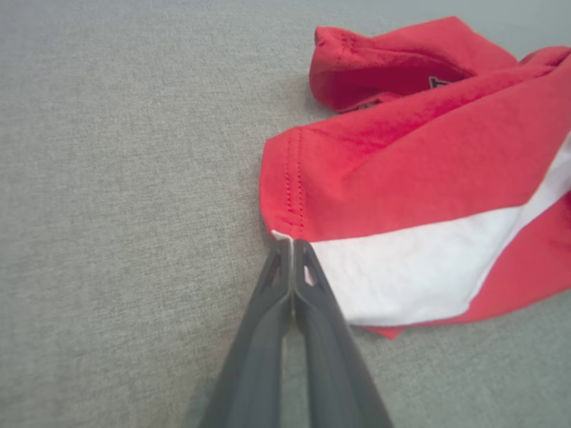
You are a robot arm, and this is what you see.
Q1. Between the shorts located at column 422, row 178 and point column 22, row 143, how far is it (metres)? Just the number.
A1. 0.175

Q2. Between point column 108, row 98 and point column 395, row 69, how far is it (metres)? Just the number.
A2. 0.149

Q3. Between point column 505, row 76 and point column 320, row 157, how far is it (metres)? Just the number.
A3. 0.100

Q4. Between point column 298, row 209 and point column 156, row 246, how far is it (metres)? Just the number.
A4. 0.058

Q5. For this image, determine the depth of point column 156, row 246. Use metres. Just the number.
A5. 0.117

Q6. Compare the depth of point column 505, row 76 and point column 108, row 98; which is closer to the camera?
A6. point column 505, row 76

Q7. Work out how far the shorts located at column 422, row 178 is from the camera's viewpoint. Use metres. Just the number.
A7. 0.118

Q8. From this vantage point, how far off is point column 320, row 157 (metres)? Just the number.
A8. 0.131

